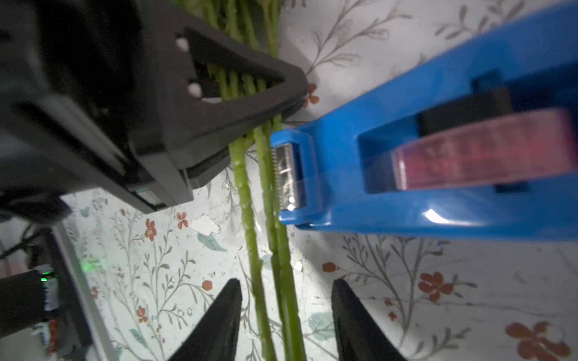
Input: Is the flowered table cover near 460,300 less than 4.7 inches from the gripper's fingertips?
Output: yes
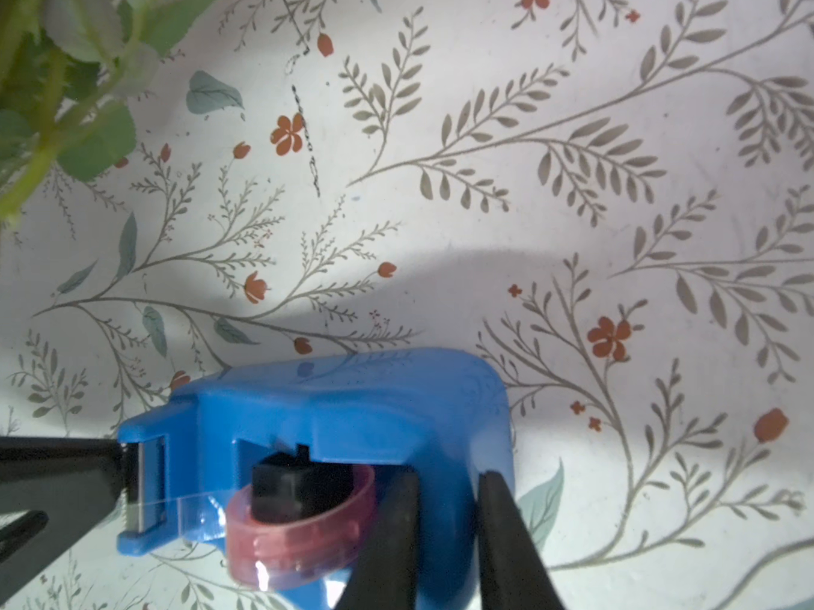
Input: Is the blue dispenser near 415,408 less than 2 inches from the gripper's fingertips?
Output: yes
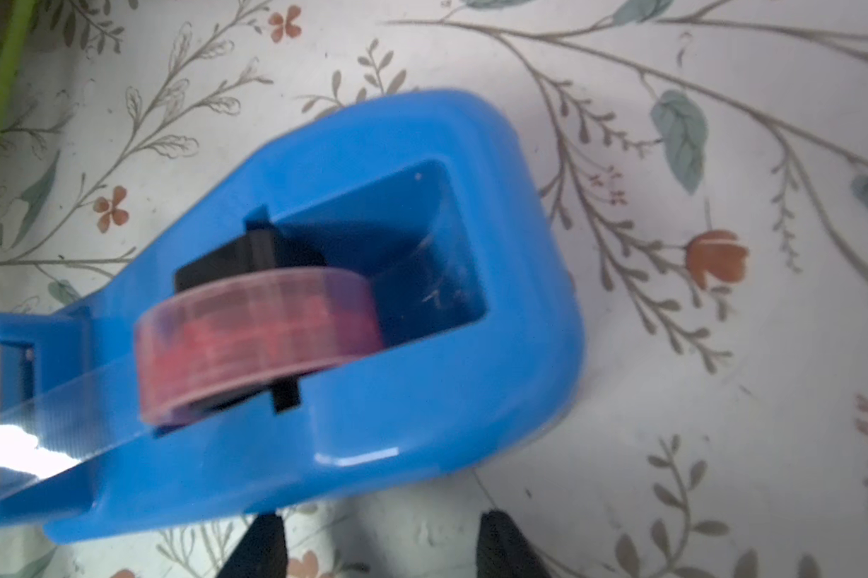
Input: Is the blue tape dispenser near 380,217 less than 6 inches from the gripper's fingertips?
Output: yes
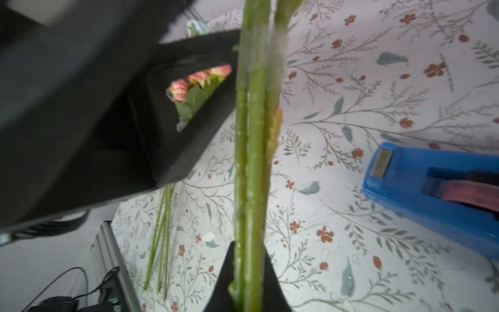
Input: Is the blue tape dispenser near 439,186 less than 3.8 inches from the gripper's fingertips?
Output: no
